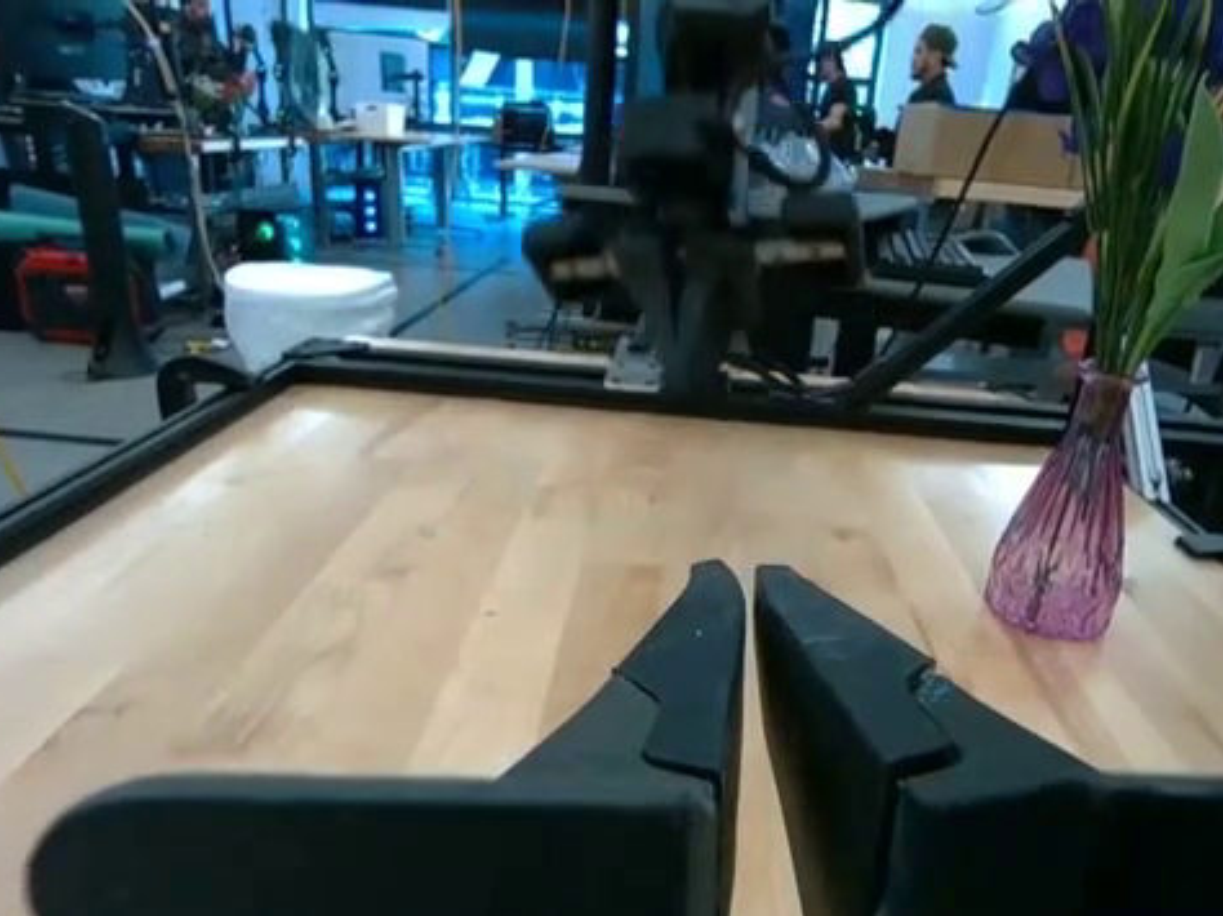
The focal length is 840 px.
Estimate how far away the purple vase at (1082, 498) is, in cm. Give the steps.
Actual size ≈ 14.4 cm
Edge pixels: (1038, 632), (1122, 377)
Size in pixels = √((1122 − 1038)² + (632 − 377)²) = 268 px
Distance = focal length × actual size ÷ size in pixels = 840 × 14.4 ÷ 268 = 45.1 cm
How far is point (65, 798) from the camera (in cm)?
29.9
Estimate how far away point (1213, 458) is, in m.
0.769
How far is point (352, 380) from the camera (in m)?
0.767
